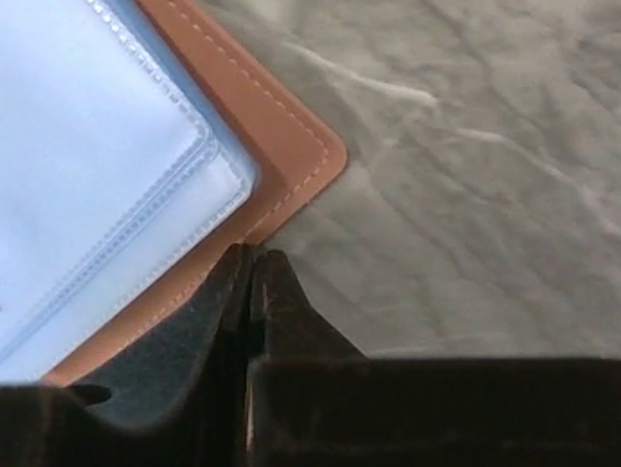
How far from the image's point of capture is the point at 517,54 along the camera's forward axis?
12.6 cm

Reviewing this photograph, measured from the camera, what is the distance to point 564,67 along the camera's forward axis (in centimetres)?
12.6

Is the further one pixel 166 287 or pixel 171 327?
pixel 166 287

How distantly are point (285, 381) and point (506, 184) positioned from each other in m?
0.11

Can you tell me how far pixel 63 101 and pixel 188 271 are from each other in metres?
0.04

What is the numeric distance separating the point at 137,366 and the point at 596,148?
93 mm

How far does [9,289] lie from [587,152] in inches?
4.57

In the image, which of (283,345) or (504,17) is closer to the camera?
(283,345)

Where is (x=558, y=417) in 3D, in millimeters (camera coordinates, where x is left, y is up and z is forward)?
(-12, -8, 34)

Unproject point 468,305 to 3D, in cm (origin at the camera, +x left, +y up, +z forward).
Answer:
(-3.4, -1.5, 15.5)

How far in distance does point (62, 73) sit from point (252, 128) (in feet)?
0.12

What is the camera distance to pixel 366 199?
14.6 centimetres

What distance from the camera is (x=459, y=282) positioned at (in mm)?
152

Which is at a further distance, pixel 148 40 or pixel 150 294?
pixel 150 294

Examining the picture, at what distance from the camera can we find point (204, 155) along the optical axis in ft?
0.40

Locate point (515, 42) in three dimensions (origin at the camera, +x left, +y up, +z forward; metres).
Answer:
(-0.036, 0.034, 0.125)

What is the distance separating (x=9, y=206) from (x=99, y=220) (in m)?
0.02

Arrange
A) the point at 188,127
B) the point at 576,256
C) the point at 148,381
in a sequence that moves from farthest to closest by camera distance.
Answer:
1. the point at 576,256
2. the point at 188,127
3. the point at 148,381

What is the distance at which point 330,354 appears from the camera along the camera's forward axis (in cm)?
8.9

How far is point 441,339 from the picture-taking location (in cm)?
16.1

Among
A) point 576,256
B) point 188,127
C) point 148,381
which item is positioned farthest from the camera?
point 576,256

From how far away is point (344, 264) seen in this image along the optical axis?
154mm

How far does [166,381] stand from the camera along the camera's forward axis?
0.264ft
